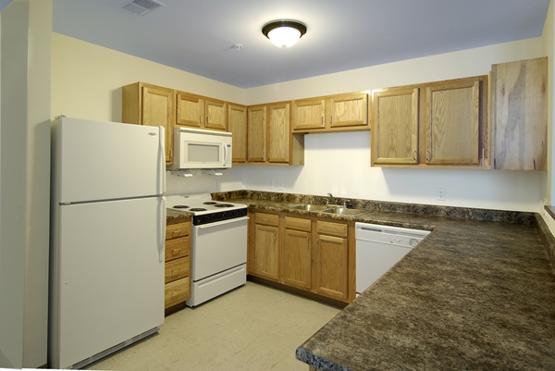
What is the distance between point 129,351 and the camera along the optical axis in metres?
2.35

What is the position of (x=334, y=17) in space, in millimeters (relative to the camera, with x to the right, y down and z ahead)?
(419, -1239, 2270)

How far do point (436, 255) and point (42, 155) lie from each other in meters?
2.51

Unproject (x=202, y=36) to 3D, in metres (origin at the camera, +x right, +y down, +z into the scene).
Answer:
(-0.65, -1.28, 2.66)

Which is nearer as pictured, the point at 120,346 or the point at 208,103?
the point at 120,346

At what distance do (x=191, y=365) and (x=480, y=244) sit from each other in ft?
6.86

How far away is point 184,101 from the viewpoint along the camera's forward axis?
3301 millimetres

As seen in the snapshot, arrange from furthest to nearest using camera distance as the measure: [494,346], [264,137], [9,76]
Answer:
[264,137] → [9,76] → [494,346]

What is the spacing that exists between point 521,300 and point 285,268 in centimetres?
250

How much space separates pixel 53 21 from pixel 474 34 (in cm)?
340

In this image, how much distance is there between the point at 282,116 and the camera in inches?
148

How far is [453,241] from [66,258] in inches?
99.2

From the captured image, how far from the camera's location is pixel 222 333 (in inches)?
102

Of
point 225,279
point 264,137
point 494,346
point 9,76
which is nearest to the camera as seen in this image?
point 494,346

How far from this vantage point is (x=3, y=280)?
7.45ft

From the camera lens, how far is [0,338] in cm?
226

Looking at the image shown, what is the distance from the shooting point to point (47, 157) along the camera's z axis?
2.06 meters

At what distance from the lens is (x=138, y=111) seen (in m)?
2.90

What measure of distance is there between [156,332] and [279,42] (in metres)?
2.60

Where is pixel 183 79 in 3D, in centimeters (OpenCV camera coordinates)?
(-111, -126, 365)

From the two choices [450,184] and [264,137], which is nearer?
[450,184]

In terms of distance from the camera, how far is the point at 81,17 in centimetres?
235

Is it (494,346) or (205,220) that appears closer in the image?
(494,346)
